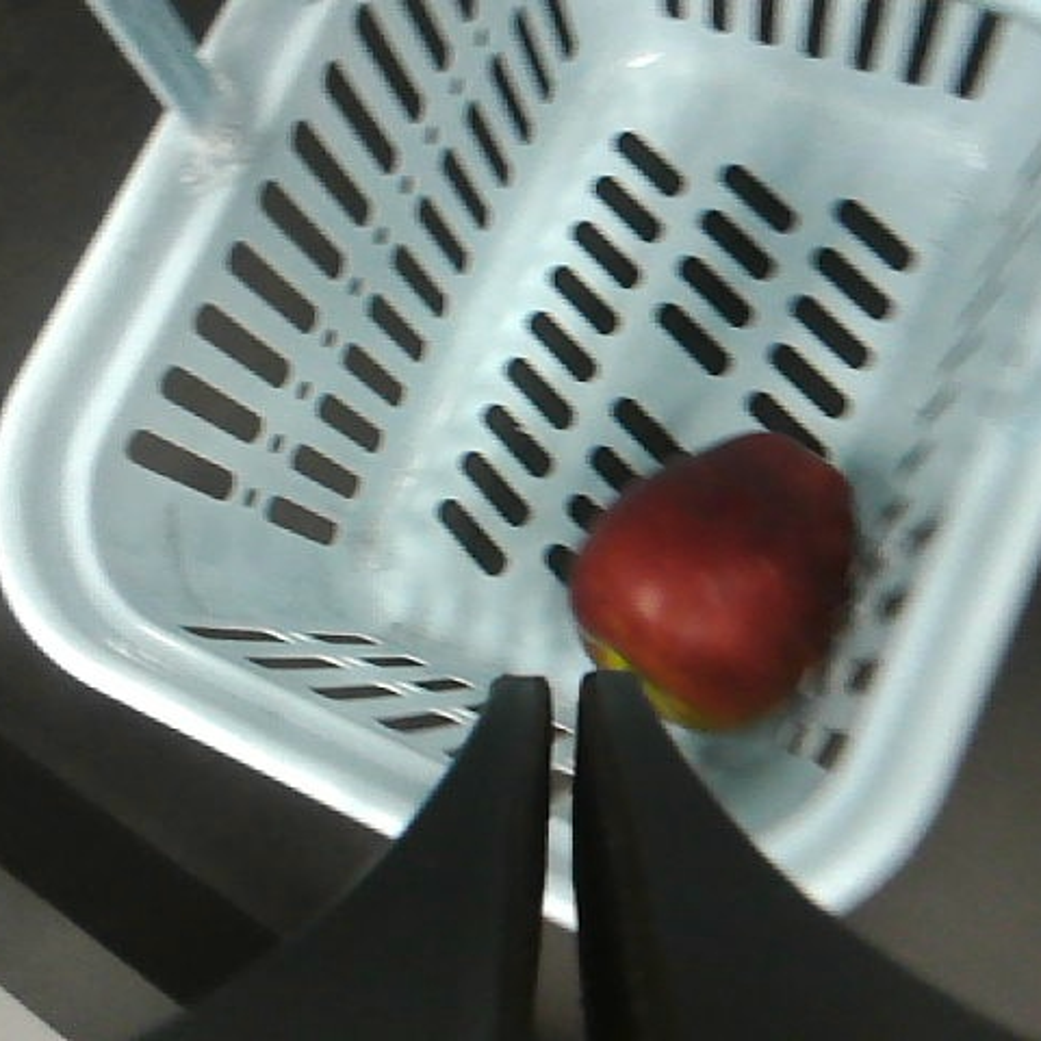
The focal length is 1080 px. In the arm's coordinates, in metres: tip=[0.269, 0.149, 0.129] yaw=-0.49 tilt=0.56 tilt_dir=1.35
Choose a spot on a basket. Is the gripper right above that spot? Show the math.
Basket: at (434, 265)
Spot straight below the gripper: (674, 705)
Gap right in the image ~ -0.073 m
Gap up in the image ~ 0.135 m
Image right, in the arm's axes = (cos(yaw), sin(yaw)) = (cos(-0.49), sin(-0.49)) = (0.882, -0.471)
Image up, in the arm's axes = (-sin(yaw), cos(yaw)) = (0.471, 0.882)
Move = gap right * image right + gap up * image up = -0.073 * (0.882, -0.471) + 0.135 * (0.471, 0.882) = (-0.001, 0.153) m
Target = tip + move = (0.269, 0.149) + (-0.001, 0.153) = (0.268, 0.302) m
Distance to move = sqrt((-0.001)**2 + 0.153**2) = 0.153 m
Lined up (within 0.02 m)? 0.153 >= 0.02, so no
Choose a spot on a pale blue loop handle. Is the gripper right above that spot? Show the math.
Pale blue loop handle: at (150, 33)
Spot straight below the gripper: (674, 705)
Gap right in the image ~ -0.086 m
Gap up in the image ~ 0.122 m
Image right, in the arm's axes = (cos(yaw), sin(yaw)) = (cos(-0.49), sin(-0.49)) = (0.882, -0.471)
Image up, in the arm's axes = (-sin(yaw), cos(yaw)) = (0.471, 0.882)
Move = gap right * image right + gap up * image up = -0.086 * (0.882, -0.471) + 0.122 * (0.471, 0.882) = (-0.018, 0.148) m
Target = tip + move = (0.269, 0.149) + (-0.018, 0.148) = (0.251, 0.297) m
Distance to move = sqrt((-0.018)**2 + 0.148**2) = 0.149 m
Lined up (within 0.02 m)? 0.149 >= 0.02, so no
